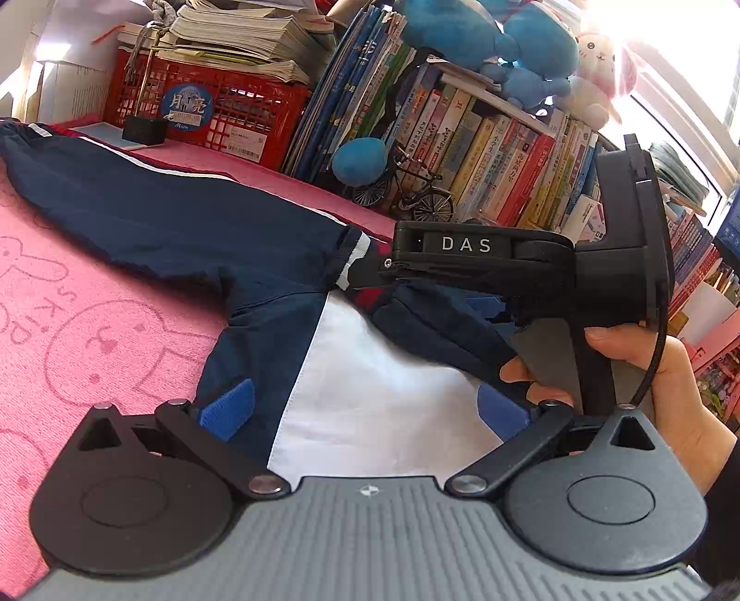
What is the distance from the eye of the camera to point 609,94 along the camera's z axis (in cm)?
44.2

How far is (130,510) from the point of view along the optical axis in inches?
1.76

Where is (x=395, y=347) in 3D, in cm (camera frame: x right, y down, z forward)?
(1.6, 3.0, 21.7)

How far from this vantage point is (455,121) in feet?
1.526

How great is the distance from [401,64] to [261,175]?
0.257 meters

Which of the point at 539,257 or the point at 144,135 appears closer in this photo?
the point at 539,257

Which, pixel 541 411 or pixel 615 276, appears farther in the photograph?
pixel 615 276

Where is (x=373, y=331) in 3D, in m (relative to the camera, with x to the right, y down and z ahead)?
(0.003, 0.020, 0.222)

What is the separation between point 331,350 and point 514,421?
0.112 m

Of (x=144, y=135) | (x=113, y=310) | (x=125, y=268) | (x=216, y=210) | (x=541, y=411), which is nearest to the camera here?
(x=541, y=411)

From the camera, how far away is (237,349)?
6.11 inches

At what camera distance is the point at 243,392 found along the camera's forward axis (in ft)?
0.392

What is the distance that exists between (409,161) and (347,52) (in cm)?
19.1

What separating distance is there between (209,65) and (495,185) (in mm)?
455

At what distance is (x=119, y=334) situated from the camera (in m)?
0.142

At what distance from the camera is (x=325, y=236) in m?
0.306

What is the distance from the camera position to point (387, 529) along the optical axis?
50 millimetres

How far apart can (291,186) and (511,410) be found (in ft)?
1.360

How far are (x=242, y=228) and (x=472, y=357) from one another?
0.201 m

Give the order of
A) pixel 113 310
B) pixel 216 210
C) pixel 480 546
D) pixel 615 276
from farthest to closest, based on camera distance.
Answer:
pixel 216 210 > pixel 113 310 > pixel 615 276 > pixel 480 546

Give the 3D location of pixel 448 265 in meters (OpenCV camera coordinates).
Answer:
(0.035, -0.015, 0.149)

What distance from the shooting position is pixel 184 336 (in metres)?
0.163
